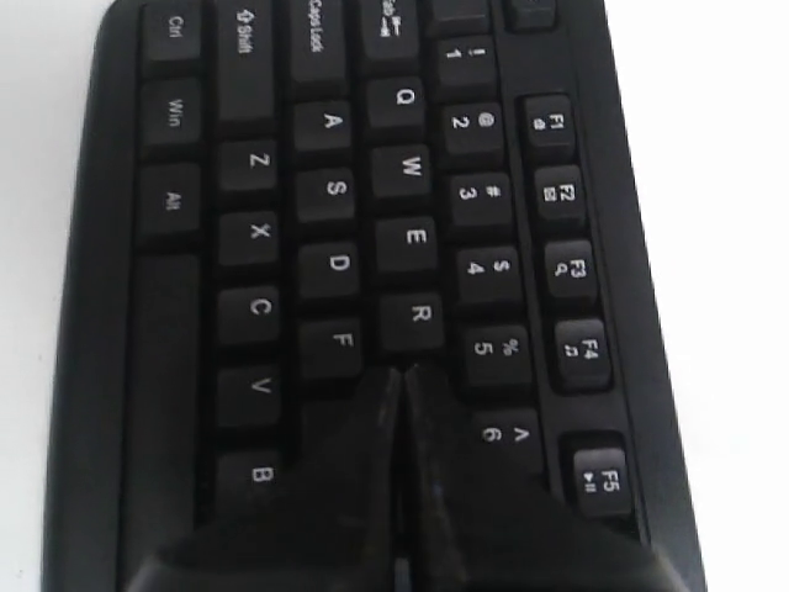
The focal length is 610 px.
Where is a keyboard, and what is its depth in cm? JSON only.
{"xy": [173, 370], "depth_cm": 13.9}
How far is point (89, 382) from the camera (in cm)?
14.2
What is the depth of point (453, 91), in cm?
15.4
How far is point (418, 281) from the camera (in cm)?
14.3
